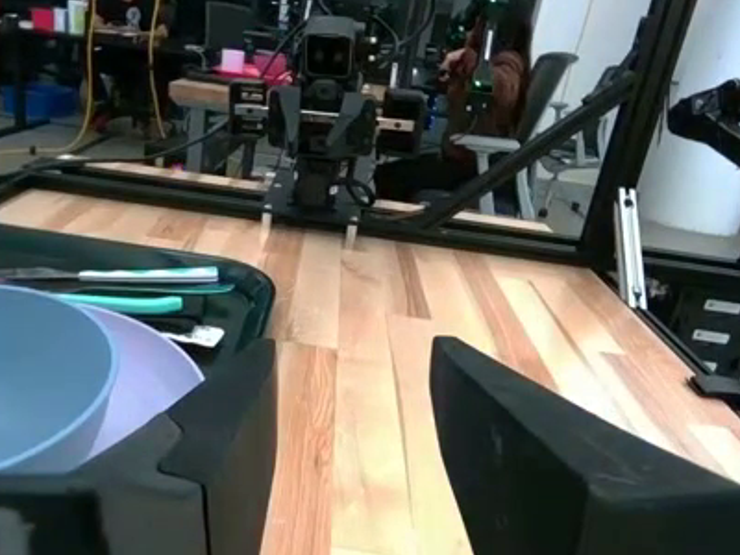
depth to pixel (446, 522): 33.4 cm
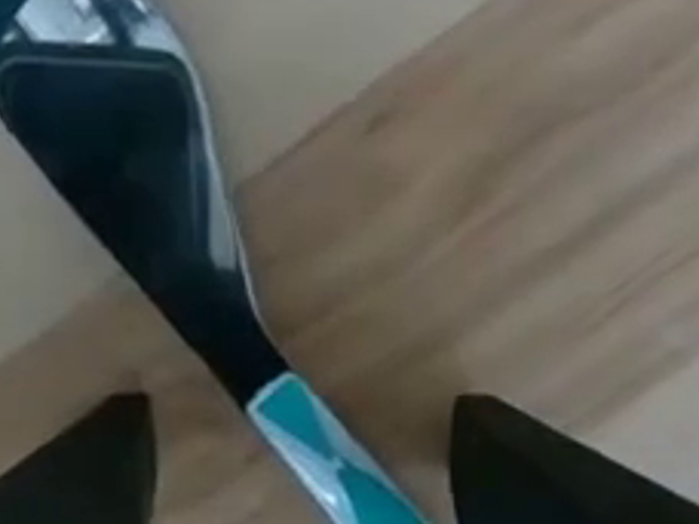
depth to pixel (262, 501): 9.8 cm
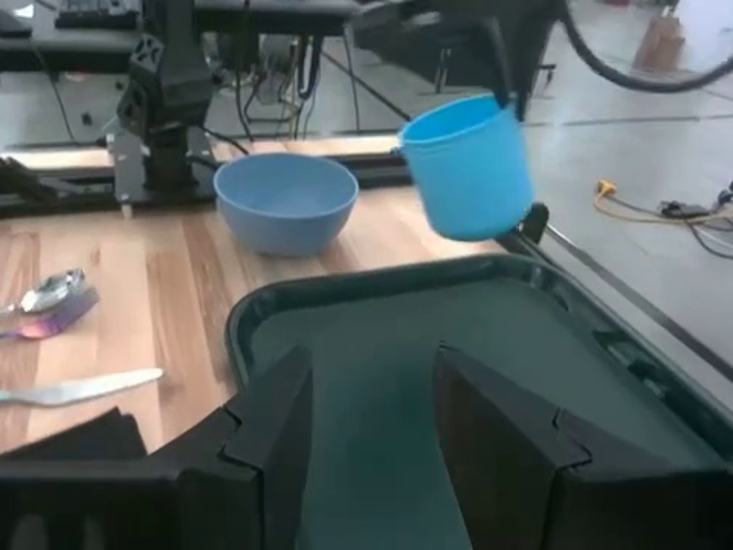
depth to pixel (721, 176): 337.2 cm
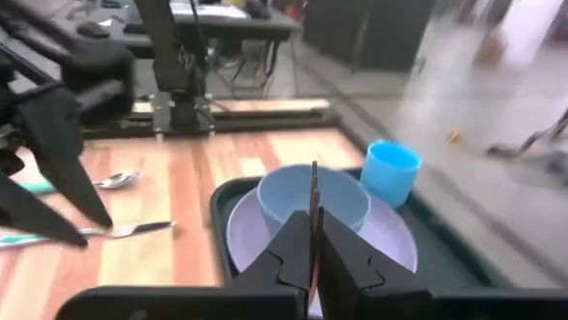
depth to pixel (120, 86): 22.5 cm
